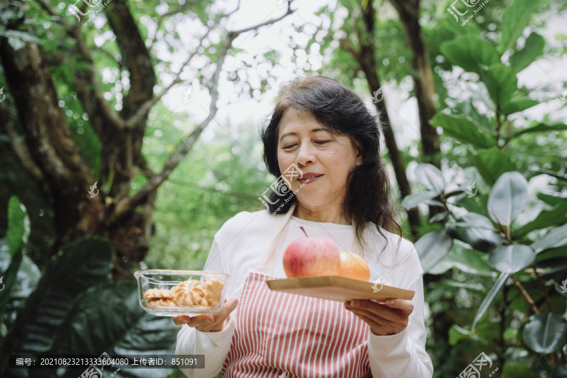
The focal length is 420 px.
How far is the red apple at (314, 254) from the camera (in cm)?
72.6
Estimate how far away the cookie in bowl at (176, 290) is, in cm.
78.7
